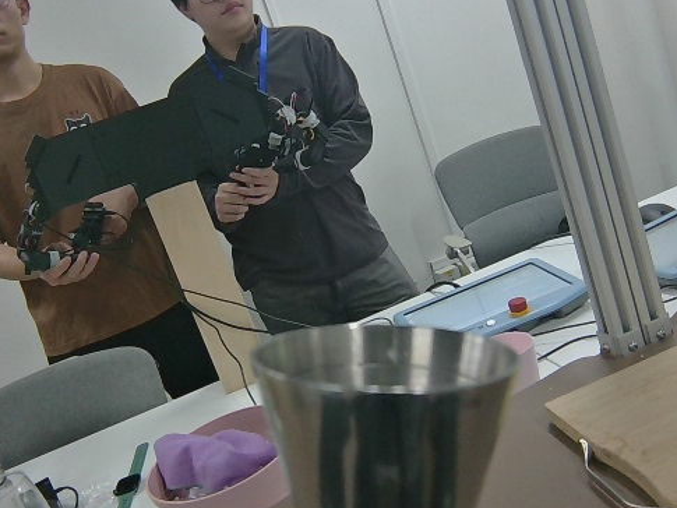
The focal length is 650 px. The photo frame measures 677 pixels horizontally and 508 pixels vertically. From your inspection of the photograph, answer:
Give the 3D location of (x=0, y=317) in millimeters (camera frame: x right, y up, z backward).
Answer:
(-1215, -229, -2316)

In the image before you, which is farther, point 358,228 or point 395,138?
point 395,138

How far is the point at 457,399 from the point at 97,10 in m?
2.458

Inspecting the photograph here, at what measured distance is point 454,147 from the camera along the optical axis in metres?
2.659

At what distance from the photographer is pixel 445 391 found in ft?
0.508

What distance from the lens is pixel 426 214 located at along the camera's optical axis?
2.670 metres

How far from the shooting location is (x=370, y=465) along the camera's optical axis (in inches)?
6.02

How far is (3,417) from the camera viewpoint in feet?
4.171

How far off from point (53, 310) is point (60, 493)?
22.93 inches

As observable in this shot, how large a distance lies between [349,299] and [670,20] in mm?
1725

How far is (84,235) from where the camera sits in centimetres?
142.3

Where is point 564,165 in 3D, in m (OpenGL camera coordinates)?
(0.213, 0.084, -0.616)

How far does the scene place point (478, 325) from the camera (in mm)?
1047

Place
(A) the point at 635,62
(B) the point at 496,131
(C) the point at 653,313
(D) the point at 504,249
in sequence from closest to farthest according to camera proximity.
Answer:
(C) the point at 653,313 → (D) the point at 504,249 → (A) the point at 635,62 → (B) the point at 496,131

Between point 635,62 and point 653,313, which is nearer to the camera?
point 653,313

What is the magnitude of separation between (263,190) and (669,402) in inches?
37.94

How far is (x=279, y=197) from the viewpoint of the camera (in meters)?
1.458

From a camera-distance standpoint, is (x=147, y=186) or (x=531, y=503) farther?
(x=147, y=186)

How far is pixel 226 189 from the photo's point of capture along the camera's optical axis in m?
1.379

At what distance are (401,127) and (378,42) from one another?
1.121 ft

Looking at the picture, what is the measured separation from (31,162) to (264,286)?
647mm

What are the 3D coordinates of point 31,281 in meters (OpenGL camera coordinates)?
(-0.719, -0.064, -1.508)

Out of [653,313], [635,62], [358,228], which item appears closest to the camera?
[653,313]
